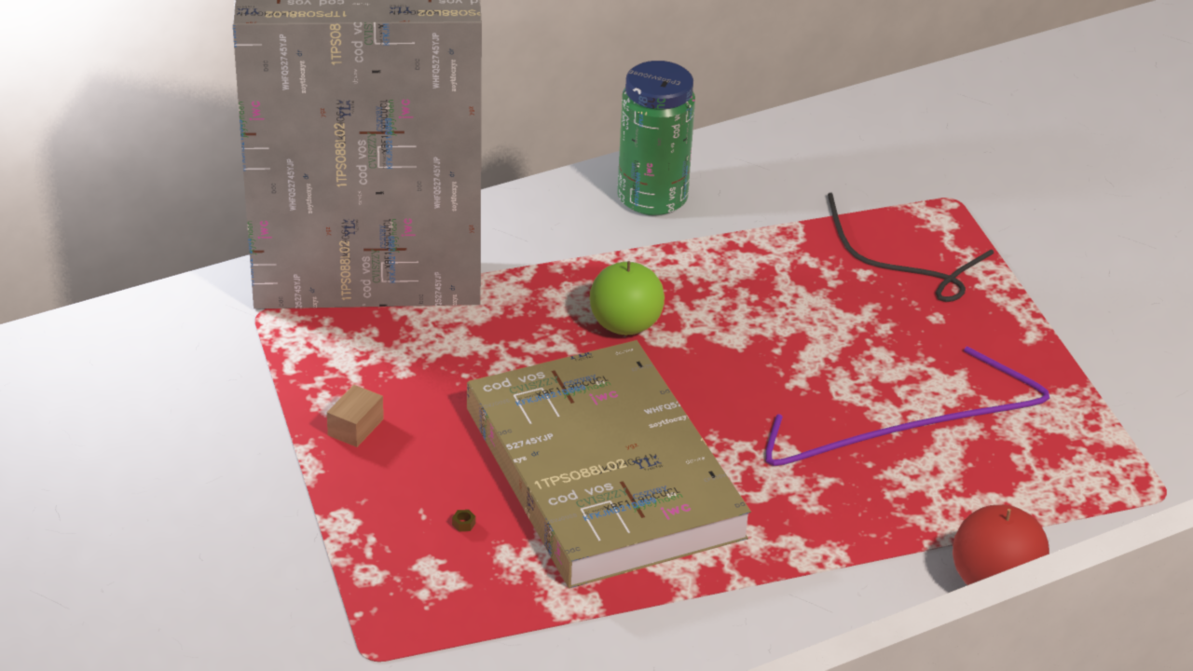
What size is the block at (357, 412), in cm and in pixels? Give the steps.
True span ≈ 4.9 cm
Opposite edges: (334, 437), (376, 393)
Apparent span = √((376 − 334)² + (437 − 393)²) = 61 px
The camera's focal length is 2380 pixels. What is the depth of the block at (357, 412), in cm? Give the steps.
Depth = focal length × true span / apparent span = 2380 × 4.9 / 61 = 191.2 cm
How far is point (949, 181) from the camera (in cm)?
223.6
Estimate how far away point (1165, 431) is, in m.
1.971
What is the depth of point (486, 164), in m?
2.434
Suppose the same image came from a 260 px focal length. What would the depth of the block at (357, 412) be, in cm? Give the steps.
Depth = focal length × true span / apparent span = 260 × 4.9 / 61 = 20.9 cm
